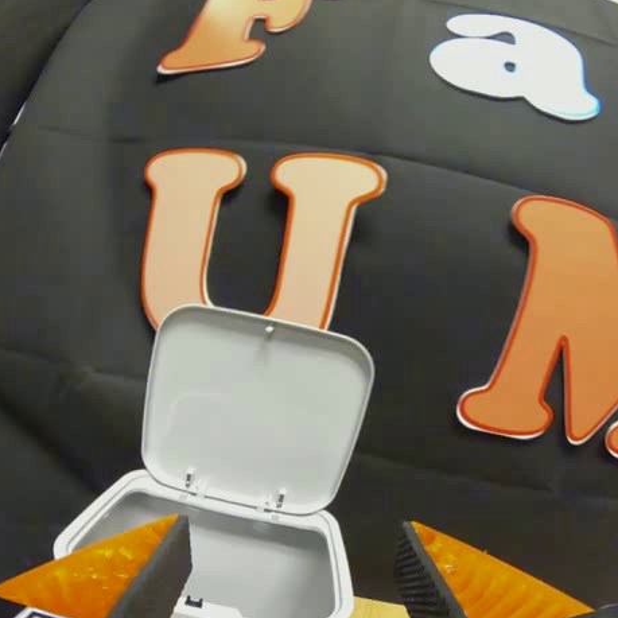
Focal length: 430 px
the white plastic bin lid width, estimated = 0.207 m
